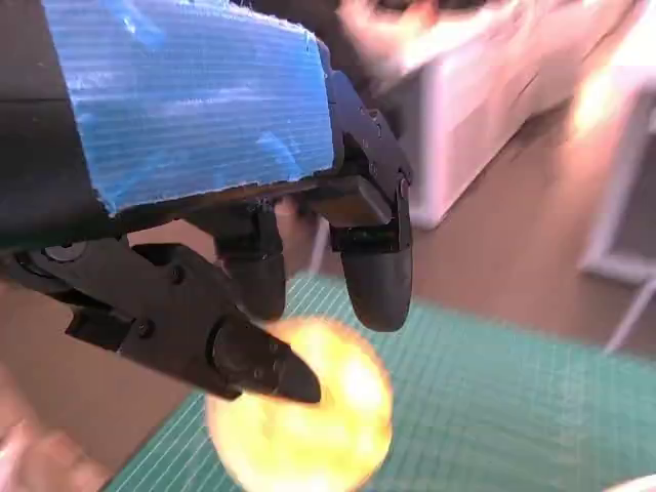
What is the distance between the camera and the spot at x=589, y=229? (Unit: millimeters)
1563mm
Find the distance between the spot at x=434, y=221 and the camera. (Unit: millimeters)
1690mm
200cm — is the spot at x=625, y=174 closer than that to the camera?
yes
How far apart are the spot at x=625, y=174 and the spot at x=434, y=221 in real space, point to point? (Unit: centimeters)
69.8cm
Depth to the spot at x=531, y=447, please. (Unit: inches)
10.1in
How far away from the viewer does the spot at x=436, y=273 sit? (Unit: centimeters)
145.6cm
